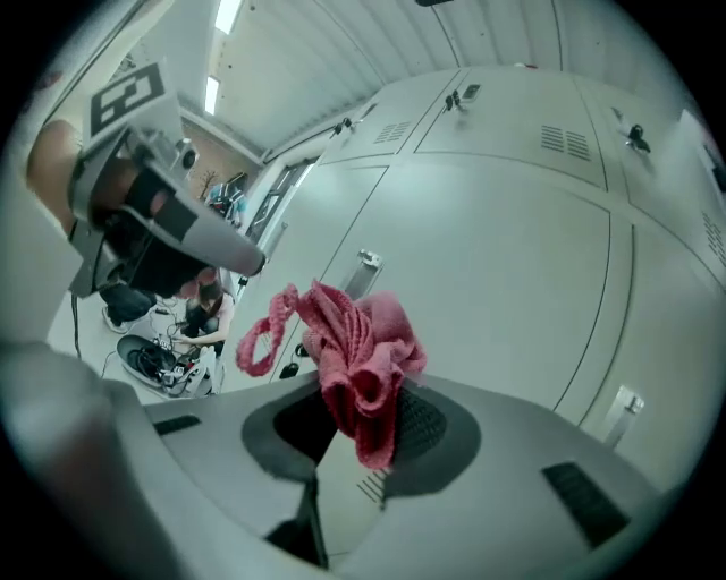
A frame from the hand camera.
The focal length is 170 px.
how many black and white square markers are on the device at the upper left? There is one marker visible on it.
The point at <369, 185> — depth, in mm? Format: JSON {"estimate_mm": 248}
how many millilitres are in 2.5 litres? 2500 ml
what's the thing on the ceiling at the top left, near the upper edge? a bright strip light
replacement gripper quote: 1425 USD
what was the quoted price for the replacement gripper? The replacement gripper was quoted at 1425 USD.
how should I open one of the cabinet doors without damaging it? Check that it's unlocked first, then pull gently on its handle rather than forcing it.
